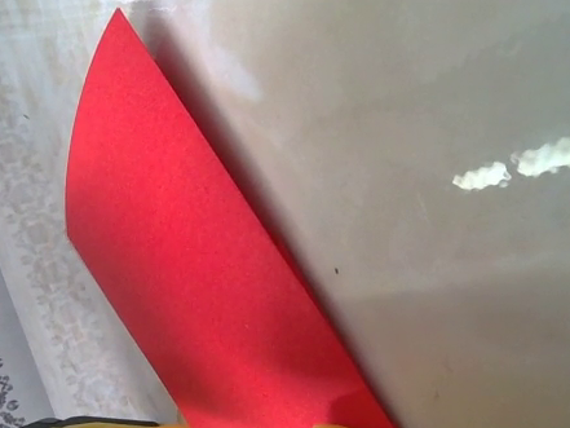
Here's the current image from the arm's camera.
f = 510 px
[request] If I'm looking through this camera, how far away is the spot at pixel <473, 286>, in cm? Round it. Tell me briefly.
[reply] The spot at pixel <473, 286> sits 6cm from the camera.
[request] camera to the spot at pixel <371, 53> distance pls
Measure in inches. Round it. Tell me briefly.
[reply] The z-distance from the camera to the spot at pixel <371, 53> is 3in.
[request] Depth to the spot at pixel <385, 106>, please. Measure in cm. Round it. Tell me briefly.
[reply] From the lens, the spot at pixel <385, 106> is about 7cm away.
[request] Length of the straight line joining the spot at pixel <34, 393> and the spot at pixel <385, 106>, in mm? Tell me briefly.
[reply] The Euclidean distance from the spot at pixel <34, 393> to the spot at pixel <385, 106> measures 679mm.
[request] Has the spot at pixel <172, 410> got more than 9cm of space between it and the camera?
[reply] Yes.
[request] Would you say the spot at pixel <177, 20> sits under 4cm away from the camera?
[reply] No.
